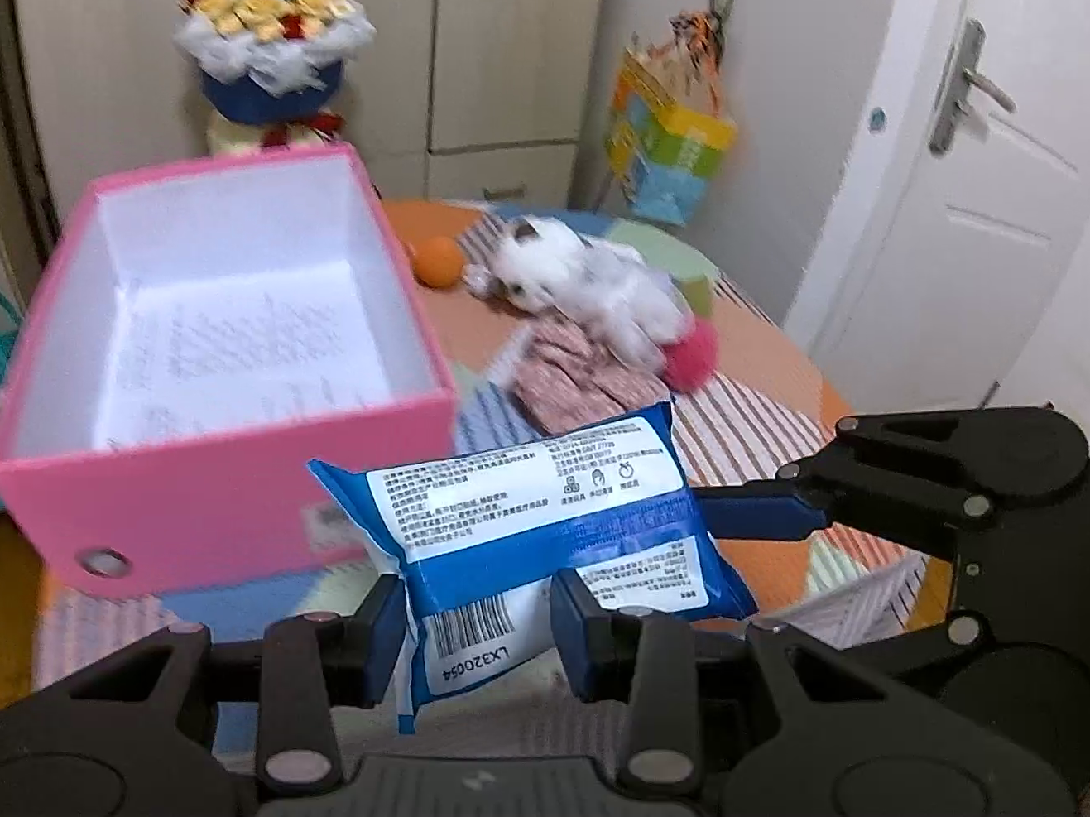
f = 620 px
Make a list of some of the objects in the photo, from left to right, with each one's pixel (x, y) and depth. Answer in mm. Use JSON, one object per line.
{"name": "orange ball", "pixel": [438, 262], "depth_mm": 472}
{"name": "white plush toy", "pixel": [632, 307], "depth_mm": 383}
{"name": "pink ball", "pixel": [693, 361], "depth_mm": 408}

